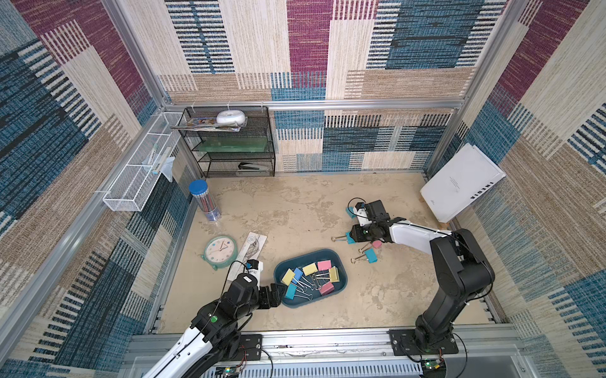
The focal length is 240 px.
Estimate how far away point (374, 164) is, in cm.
124.6
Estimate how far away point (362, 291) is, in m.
0.861
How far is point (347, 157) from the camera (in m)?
1.202
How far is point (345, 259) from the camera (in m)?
0.941
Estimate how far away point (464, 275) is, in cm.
48.6
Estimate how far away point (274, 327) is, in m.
0.788
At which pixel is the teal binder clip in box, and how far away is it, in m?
(291, 289), 0.845 m
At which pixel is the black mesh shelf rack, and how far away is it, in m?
(236, 141), 1.086 m
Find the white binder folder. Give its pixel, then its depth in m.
(459, 181), 0.912 m
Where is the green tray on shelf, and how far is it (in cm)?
(234, 145), 98.5 cm
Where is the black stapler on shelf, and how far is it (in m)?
(242, 165), 1.128 m
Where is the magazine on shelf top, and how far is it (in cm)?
(234, 122), 80.8 cm
